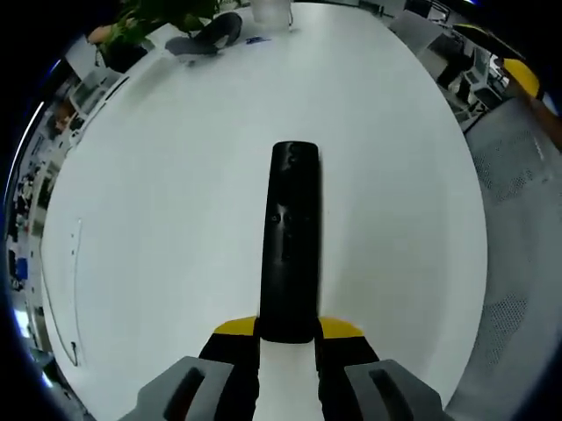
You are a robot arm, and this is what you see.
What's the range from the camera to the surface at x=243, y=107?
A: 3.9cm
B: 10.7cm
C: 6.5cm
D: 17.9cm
D: 17.9cm
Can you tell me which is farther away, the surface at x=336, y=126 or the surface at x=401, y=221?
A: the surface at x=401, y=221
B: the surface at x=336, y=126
B: the surface at x=336, y=126
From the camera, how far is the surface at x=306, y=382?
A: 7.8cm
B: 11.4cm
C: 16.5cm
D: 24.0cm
B: 11.4cm
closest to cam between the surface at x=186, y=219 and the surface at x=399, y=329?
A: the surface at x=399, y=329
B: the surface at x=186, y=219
A: the surface at x=399, y=329
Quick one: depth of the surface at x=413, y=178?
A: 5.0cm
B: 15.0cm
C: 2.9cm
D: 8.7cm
B: 15.0cm
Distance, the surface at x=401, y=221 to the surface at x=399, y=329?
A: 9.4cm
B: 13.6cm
A: 9.4cm
